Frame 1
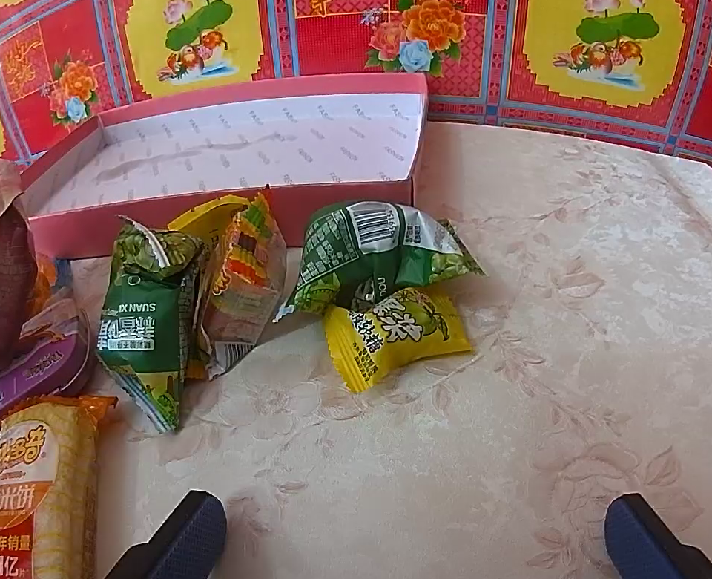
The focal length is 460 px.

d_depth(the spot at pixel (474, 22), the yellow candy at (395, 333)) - 135 mm
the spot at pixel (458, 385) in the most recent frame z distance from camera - 134 mm
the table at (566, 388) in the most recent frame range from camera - 128 mm
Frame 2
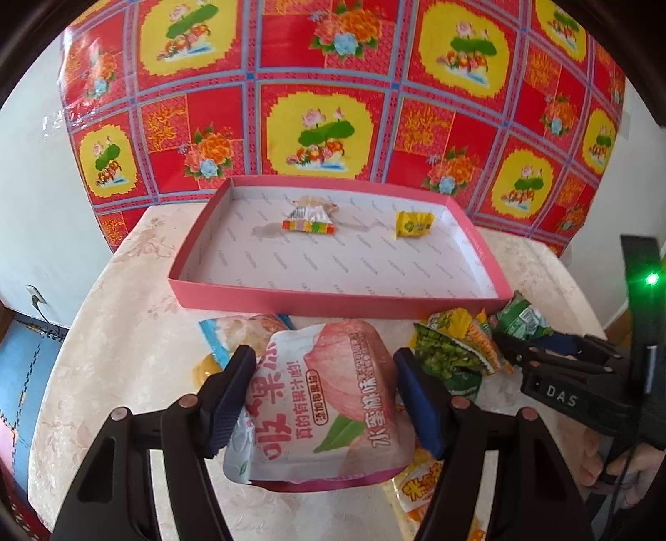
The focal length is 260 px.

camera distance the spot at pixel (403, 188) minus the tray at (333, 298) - 117 mm
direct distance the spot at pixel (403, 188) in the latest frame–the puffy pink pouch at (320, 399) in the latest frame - 270 mm
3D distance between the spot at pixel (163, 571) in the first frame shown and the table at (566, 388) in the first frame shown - 122 mm
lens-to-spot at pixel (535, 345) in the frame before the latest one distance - 143 mm
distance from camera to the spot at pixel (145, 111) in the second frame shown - 188 mm
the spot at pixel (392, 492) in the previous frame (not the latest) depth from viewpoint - 110 mm
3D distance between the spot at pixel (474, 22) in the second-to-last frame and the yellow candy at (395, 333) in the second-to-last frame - 246 mm
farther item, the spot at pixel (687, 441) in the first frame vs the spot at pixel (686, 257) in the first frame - The spot at pixel (686, 257) in the first frame
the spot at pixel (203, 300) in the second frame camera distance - 170 mm
